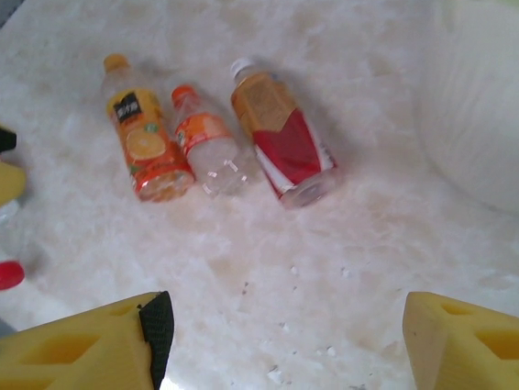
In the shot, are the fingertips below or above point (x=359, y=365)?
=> The fingertips appear above point (x=359, y=365) in the shot.
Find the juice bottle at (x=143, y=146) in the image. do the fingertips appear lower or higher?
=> In the image, the fingertips appear lower than the juice bottle at (x=143, y=146).
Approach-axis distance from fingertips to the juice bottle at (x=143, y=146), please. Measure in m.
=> The juice bottle at (x=143, y=146) is 0.29 m ahead.
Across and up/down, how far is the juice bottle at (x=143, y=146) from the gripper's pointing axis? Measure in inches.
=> It's 6 in to the left and 3 in down in the gripper's frame.
